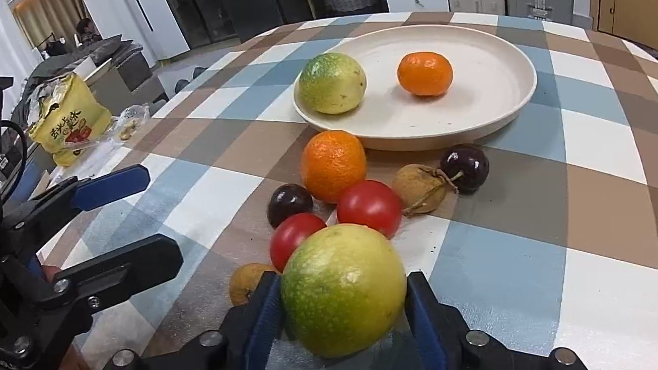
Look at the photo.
From where the picture was taken, the small brown fruit located at (242, 284) is about 0.147 metres away.
Measured across, the big yellow-green fruit located at (343, 284) comes to 0.049 metres.
Of the big yellow-green fruit located at (343, 284) and the white bowl, the camera is closer to the big yellow-green fruit.
The distance between the camera and the green-yellow fruit located at (332, 84) comes out to 0.229 metres.
